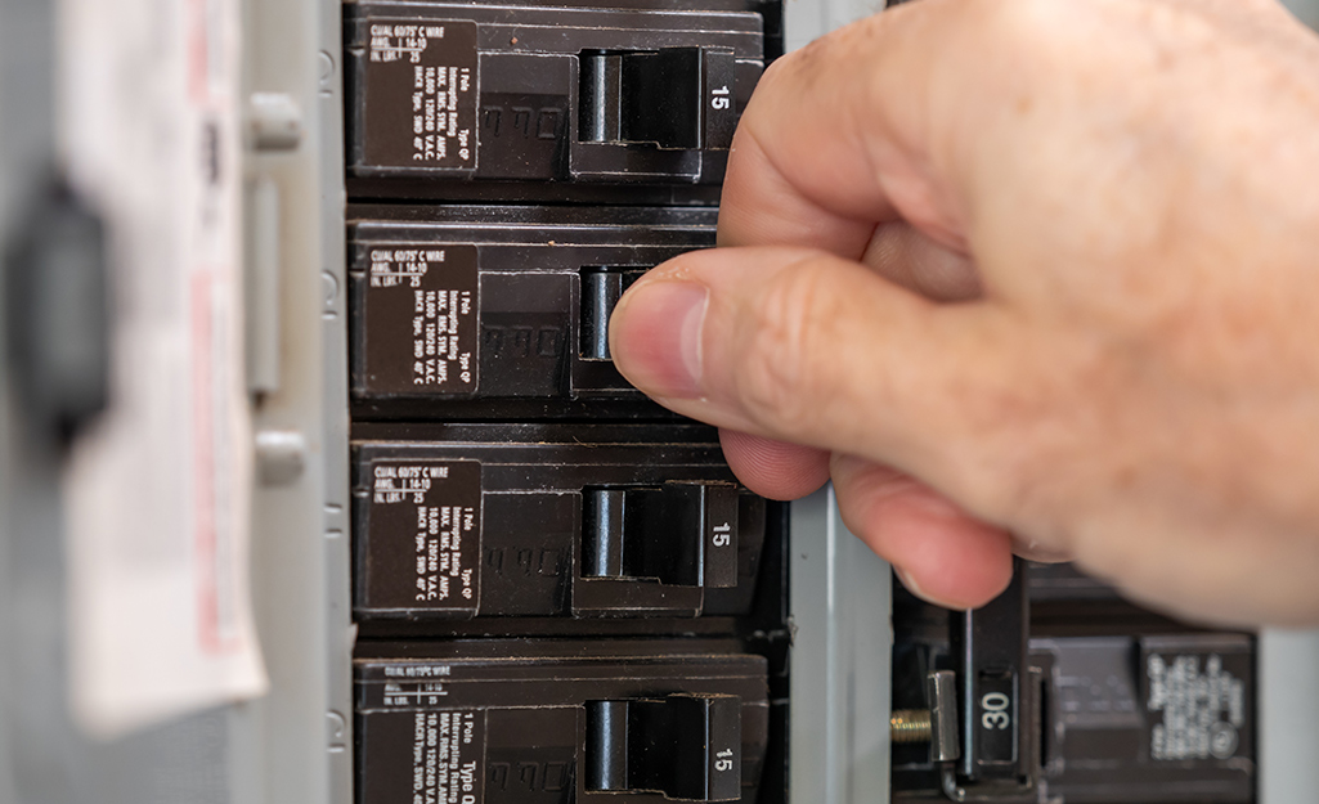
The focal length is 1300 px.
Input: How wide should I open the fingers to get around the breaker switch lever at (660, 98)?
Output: approx. 1.1 centimeters
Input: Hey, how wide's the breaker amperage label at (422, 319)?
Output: approx. 1.3 centimeters
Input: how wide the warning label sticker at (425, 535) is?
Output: approx. 1.3 centimeters
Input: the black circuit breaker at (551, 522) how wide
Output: approx. 2.2 centimeters
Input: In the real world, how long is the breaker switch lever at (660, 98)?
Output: approx. 1.8 centimeters
